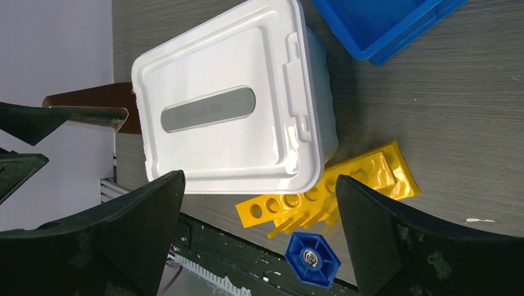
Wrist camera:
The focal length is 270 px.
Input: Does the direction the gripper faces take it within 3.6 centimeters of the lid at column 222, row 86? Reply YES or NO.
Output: NO
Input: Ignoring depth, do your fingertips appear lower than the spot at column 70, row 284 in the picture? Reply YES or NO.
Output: NO
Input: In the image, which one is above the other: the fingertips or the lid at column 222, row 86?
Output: the lid at column 222, row 86
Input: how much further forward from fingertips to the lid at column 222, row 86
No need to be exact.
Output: 17 centimeters
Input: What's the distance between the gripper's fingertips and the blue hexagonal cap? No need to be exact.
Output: 14 centimeters
